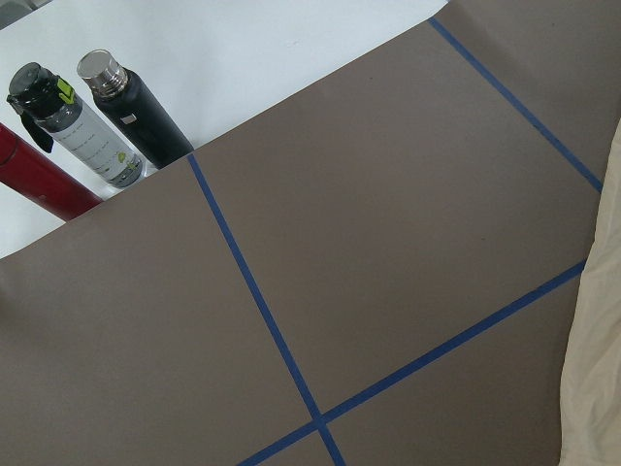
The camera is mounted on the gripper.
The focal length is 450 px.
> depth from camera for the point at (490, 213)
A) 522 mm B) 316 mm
A)
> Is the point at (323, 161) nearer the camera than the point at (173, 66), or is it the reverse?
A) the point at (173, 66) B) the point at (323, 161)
B)
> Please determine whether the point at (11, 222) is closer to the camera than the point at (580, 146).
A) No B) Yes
A)
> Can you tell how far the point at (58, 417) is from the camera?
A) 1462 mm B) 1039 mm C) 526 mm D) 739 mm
C)
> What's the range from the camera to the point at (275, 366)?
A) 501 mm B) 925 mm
A)
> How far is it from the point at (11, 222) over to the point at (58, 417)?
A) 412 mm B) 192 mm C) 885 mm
A)
